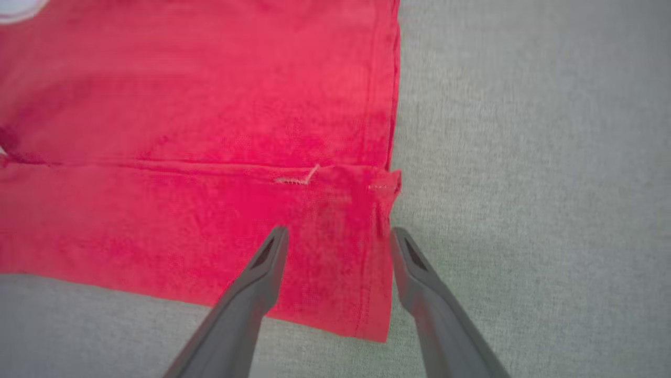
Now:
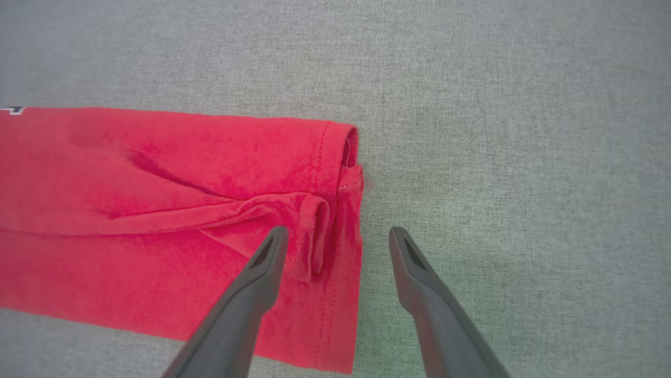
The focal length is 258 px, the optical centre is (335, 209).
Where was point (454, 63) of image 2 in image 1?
[478, 82]
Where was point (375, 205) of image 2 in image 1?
[407, 200]
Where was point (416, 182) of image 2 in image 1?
[443, 183]
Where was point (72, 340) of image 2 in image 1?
[118, 310]
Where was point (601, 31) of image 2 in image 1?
[599, 65]
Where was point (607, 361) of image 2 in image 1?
[587, 335]
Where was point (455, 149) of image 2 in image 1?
[476, 157]
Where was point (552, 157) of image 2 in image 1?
[553, 169]
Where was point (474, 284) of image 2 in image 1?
[487, 270]
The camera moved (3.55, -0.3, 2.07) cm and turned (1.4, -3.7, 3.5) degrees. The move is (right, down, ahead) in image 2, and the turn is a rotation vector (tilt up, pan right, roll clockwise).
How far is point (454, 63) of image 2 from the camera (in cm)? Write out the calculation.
Match in image 1: (478, 82)
Lens distortion: small
Corrected for the turn = (478, 82) rotated by (-1.4, 3.7, -3.5) degrees = (490, 76)
Disparity in x = 490 - 454 = 36 px
Pixels from centre = 490 - 335 = 155 px
Depth = (focal length * move right - pixels from centre * move ahead) / disparity = (258 * 3.55 - 155 * 2.07) / 36 = (915.9 - 320.85) / 36 = 595.05 / 36 = 16.5 cm
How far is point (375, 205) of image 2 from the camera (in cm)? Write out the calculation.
Match in image 1: (407, 200)
Lens distortion: small
Corrected for the turn = (407, 200) rotated by (-1.4, 3.7, -3.5) degrees = (425, 201)
Disparity in x = 425 - 375 = 50 px
Pixels from centre = 425 - 335 = 90 px
Depth = (focal length * move right - pixels from centre * move ahead) / disparity = (258 * 3.55 - 90 * 2.07) / 50 = (915.9 - 186.3) / 50 = 729.6 / 50 = 14.6 cm
